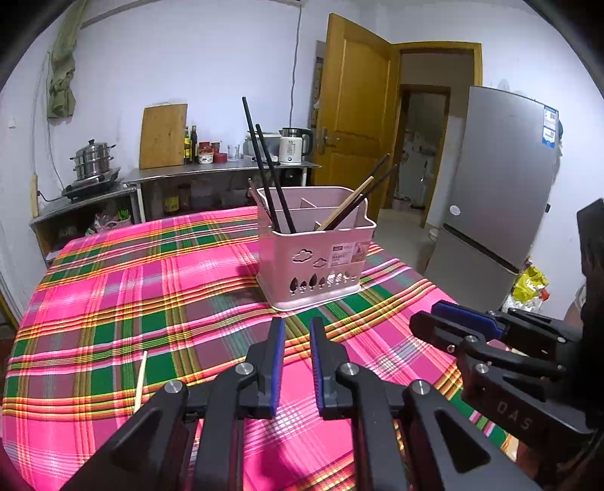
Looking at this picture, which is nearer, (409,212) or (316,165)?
(316,165)

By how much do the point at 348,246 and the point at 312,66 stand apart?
195.0cm

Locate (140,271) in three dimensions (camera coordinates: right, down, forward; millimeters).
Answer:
(-280, 13, 341)

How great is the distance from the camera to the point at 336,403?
0.065m

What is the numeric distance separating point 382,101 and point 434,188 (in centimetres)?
158.1

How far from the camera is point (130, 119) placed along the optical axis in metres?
1.011

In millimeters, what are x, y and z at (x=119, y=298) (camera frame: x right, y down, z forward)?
(-277, 52, 274)

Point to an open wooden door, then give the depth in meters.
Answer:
(355,113), 1.447 meters

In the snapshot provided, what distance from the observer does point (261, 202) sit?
27.9 centimetres

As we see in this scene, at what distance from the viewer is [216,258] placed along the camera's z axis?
399 mm

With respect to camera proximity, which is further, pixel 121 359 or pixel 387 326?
pixel 387 326

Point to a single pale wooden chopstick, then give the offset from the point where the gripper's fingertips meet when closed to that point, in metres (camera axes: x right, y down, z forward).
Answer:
(140, 382), offset (-0.169, 0.091, 0.050)

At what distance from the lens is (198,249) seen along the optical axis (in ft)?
1.367

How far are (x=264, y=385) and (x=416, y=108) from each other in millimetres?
3977

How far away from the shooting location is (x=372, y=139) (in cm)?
165.6

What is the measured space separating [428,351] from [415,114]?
151.56 inches

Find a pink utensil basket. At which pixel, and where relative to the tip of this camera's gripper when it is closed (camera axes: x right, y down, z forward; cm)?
(287, 257), offset (-1.4, -4.2, 13.9)

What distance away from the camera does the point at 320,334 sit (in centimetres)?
10.2

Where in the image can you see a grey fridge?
(502, 181)

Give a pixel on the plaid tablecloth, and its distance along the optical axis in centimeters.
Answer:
[151,283], 31.5 centimeters

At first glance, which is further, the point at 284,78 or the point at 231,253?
the point at 284,78

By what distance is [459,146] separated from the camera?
6.701 ft
